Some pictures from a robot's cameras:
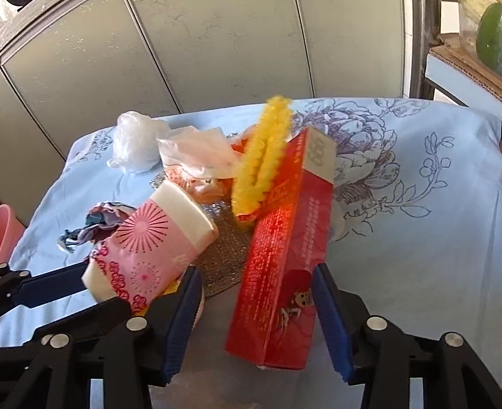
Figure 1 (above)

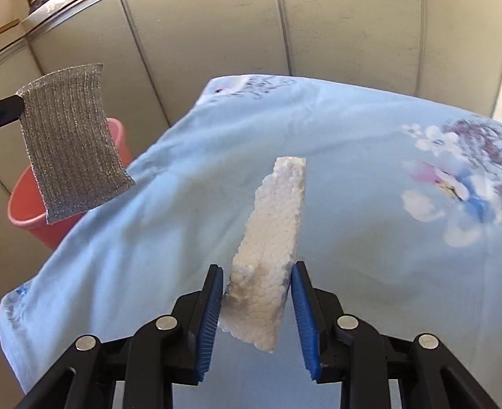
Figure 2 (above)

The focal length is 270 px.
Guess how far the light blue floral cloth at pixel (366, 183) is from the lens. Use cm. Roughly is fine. 21 cm
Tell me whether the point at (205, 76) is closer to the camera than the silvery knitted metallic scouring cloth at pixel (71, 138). nope
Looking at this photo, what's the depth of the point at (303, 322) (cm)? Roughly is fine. 9 cm
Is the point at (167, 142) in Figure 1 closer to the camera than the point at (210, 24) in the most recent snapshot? yep
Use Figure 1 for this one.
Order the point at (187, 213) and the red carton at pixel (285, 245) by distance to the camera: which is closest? the red carton at pixel (285, 245)
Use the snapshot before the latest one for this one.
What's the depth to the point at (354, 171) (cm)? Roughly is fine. 20 cm
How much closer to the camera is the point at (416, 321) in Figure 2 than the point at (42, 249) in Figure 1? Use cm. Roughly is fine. 11 cm
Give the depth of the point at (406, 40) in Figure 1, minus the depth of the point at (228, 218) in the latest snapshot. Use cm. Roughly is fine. 47 cm
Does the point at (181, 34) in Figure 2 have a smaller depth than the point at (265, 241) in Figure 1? nope
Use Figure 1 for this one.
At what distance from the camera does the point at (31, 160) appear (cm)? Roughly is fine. 66 cm
